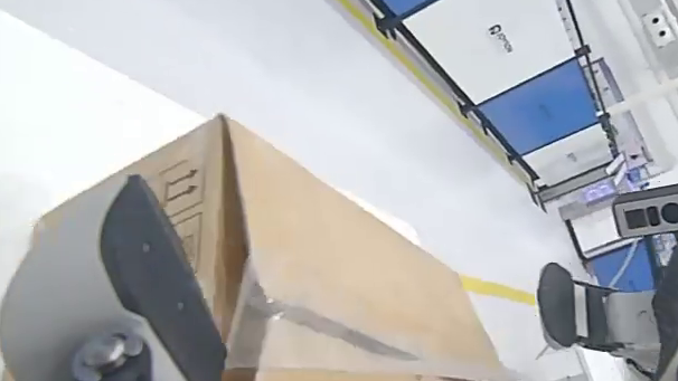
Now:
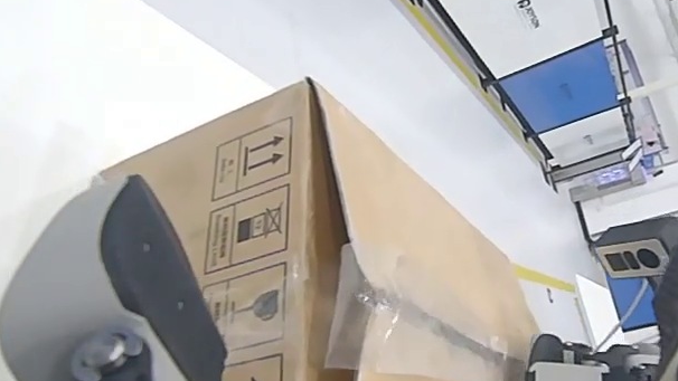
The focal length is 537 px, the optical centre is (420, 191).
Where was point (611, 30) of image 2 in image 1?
[583, 50]
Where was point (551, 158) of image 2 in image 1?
[537, 178]
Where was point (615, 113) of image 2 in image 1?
[596, 129]
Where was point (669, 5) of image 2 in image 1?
[642, 21]
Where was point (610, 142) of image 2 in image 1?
[593, 158]
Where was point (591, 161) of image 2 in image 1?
[577, 178]
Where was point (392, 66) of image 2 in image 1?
[368, 99]
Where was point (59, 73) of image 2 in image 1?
[3, 126]
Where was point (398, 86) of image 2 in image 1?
[376, 118]
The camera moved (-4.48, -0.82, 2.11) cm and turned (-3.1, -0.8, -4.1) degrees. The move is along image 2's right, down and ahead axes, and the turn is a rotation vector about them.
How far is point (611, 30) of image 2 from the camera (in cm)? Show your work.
Same point in image 1: (583, 50)
Lens distortion: small
With the camera's turn undone = (583, 50) rotated by (3.1, 0.8, 4.1) degrees = (605, 30)
Shift in x = 605 - 611 = -6 px, too small to triangulate
Depth ≈ 414.9 cm
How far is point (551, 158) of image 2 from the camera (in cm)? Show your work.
Same point in image 1: (537, 178)
Lens distortion: small
With the camera's turn undone = (537, 178) rotated by (3.1, 0.8, 4.1) degrees = (547, 158)
Shift in x = 547 - 551 = -4 px, too small to triangulate
Depth ≈ 664.8 cm
